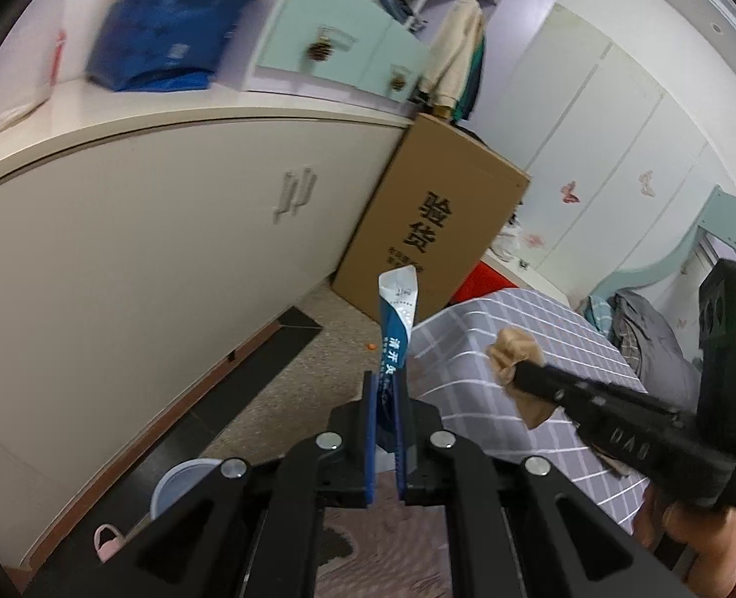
the depth at the long cream cabinet located at (x=128, y=248) (m)?
Answer: About 0.322 m.
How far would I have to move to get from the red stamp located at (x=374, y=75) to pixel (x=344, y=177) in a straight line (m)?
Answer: Can't see any red stamp.
Is there a tall cardboard box in this image? (yes/no)
Answer: Yes.
Locate a bed with one point.
Answer: (x=552, y=335)
